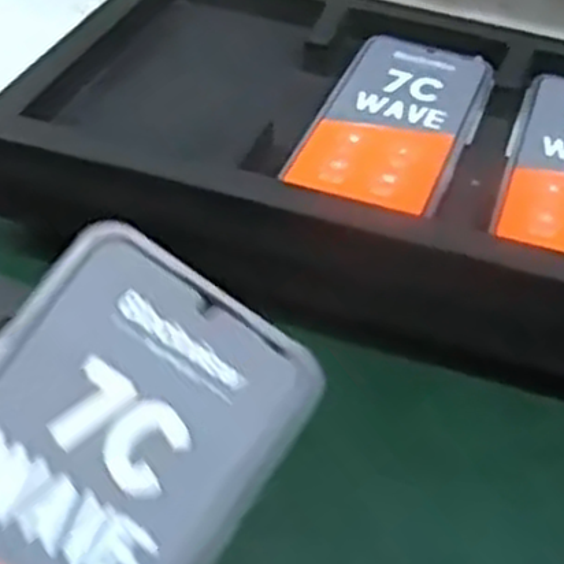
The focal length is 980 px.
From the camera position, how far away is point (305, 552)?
0.404 meters

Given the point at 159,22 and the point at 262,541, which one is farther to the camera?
the point at 159,22

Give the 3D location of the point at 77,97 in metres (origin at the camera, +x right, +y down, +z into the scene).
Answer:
(-0.111, -0.101, 0.541)

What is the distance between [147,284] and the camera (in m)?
0.280

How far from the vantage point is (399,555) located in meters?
0.405

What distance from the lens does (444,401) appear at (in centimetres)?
45.6

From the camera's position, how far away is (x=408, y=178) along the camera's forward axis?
0.483 metres

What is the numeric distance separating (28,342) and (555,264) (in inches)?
9.80

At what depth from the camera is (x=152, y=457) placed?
272 mm

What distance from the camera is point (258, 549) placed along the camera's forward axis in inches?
15.88

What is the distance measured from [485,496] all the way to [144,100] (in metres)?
0.280

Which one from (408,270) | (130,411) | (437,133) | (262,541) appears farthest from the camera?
(437,133)

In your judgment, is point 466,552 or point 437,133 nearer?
point 466,552

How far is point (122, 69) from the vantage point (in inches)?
22.59

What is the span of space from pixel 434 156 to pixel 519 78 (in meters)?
0.094

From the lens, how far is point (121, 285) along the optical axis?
0.279 meters

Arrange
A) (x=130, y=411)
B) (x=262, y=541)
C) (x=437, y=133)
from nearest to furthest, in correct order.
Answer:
(x=130, y=411)
(x=262, y=541)
(x=437, y=133)

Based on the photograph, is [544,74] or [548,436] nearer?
[548,436]

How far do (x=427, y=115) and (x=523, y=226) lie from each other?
0.330 ft

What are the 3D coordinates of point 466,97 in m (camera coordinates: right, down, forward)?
(0.103, -0.104, 0.539)

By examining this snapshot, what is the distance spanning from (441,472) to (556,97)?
234mm

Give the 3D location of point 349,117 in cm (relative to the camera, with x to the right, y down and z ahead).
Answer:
(3.6, -8.9, 52.1)

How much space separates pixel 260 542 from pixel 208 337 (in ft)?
0.504
